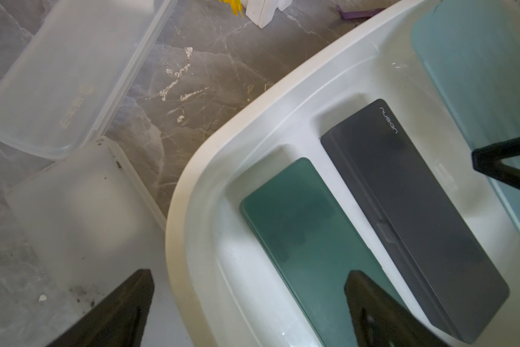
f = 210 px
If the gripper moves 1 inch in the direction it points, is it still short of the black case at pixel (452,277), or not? yes
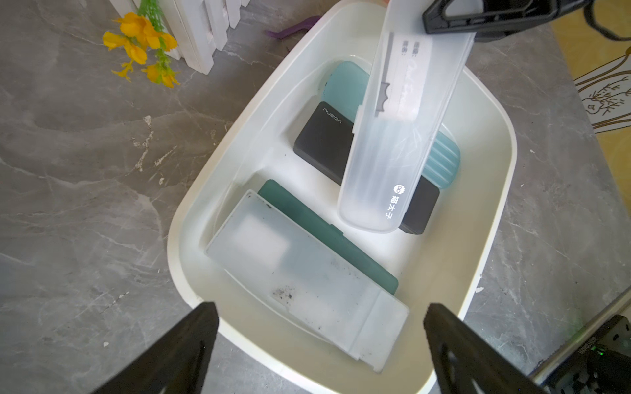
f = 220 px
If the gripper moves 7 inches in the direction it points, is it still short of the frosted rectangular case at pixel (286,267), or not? no
